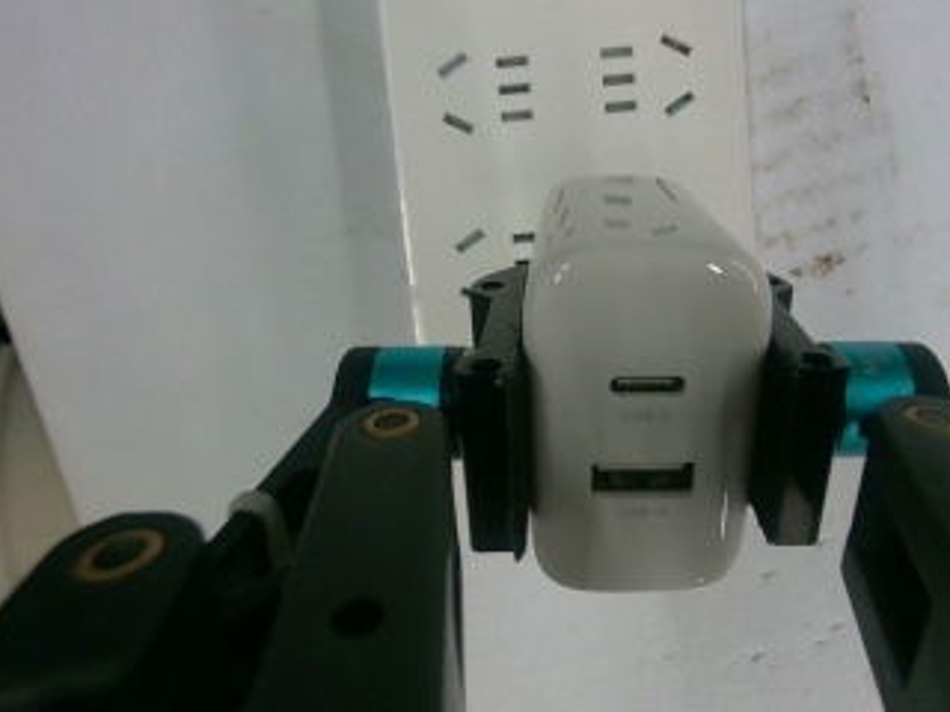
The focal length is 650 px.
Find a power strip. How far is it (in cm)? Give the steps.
Position in the image: (547, 90)
Endpoints: (401, 173), (747, 152)
Span in the image = √((747 − 401)² + (173 − 152)²) = 347 px
Actual span ≈ 8.5 cm
Distance = focal length × actual span / span in the image = 650 × 8.5 / 347 = 15.9 cm
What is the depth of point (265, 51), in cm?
18.3
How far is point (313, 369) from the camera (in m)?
0.194
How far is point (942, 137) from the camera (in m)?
0.185
